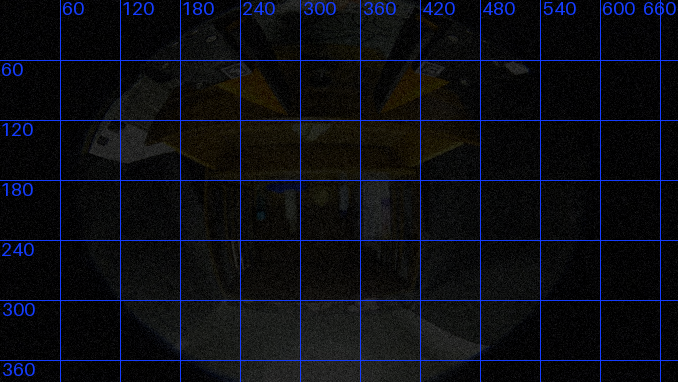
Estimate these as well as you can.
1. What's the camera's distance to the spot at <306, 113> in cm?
17.1
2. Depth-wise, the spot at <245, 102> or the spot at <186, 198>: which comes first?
spot at <245, 102>
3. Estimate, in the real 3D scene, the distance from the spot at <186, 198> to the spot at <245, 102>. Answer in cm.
119.8
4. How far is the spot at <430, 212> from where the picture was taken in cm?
95.8
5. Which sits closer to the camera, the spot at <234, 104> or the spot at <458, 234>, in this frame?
spot at <234, 104>
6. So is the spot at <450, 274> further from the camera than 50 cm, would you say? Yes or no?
Yes
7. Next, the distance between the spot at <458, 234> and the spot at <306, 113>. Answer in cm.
108.4
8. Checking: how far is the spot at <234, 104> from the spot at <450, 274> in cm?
134.0
